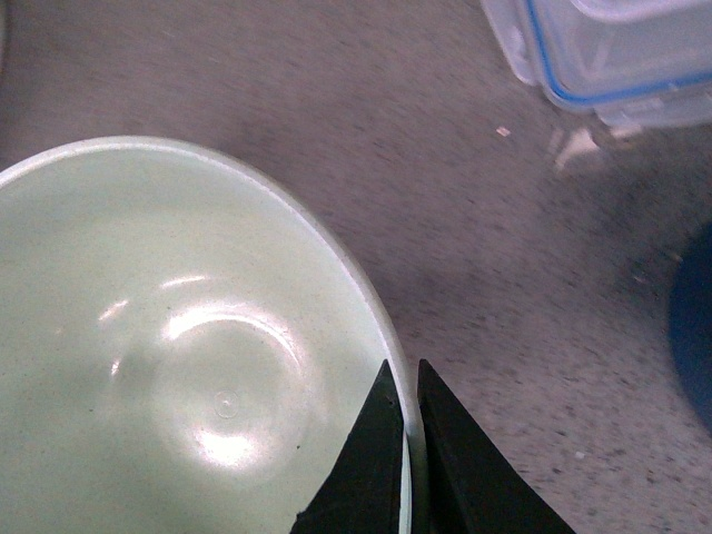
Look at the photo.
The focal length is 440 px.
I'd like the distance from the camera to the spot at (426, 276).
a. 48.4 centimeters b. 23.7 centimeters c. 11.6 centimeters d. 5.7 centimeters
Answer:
b
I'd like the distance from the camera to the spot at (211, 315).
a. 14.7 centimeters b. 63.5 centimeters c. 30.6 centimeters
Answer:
a
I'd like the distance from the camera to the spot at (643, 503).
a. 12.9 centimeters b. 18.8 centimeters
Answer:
b
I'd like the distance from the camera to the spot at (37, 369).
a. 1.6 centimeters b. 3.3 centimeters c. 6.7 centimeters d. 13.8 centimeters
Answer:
d
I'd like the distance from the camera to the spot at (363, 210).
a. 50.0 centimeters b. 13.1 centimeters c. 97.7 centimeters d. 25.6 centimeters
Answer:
d
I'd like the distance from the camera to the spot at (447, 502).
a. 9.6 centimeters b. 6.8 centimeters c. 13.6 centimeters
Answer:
b
